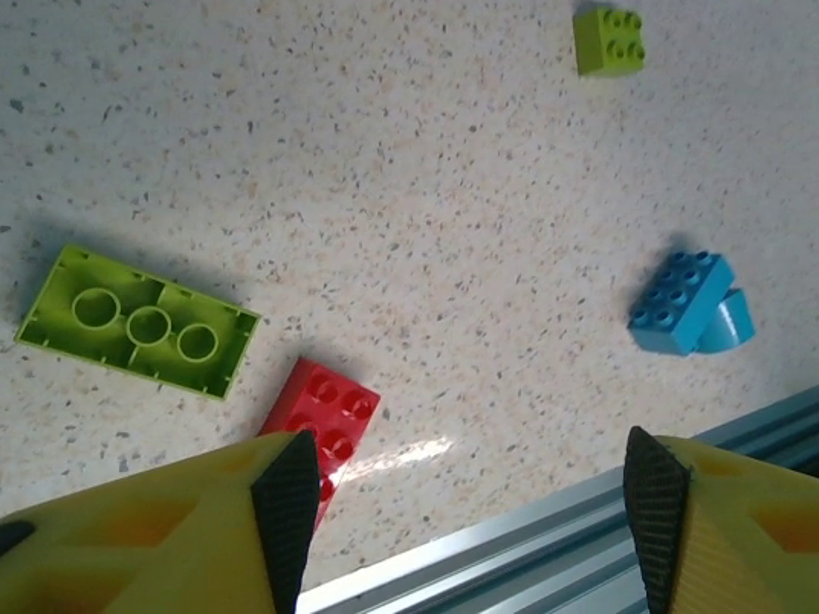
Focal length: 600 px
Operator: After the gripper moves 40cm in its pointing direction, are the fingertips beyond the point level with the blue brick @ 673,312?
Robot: Yes
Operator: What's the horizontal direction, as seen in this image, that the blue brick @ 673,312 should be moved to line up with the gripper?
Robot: left
